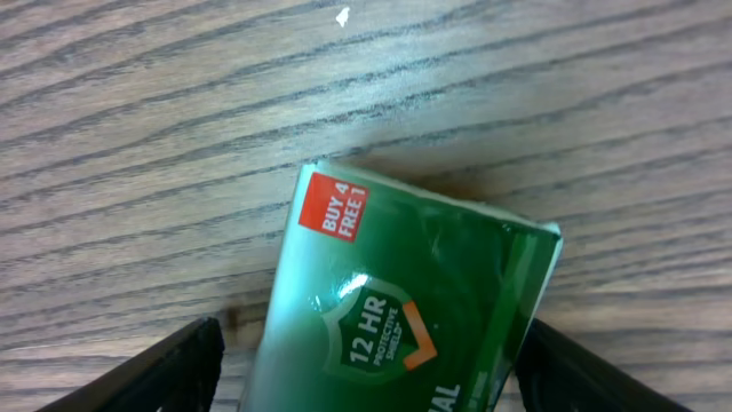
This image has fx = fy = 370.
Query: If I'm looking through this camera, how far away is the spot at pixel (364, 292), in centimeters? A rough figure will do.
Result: Maybe 7 centimeters.
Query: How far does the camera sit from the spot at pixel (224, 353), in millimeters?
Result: That's 107 millimeters.
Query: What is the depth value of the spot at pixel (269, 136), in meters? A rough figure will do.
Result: Depth: 0.10 meters.
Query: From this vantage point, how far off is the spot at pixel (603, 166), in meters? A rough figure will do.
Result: Roughly 0.09 meters.
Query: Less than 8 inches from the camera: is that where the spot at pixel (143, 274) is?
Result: Yes.
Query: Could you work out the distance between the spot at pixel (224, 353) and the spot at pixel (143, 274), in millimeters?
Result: Around 33 millimeters, point to point.
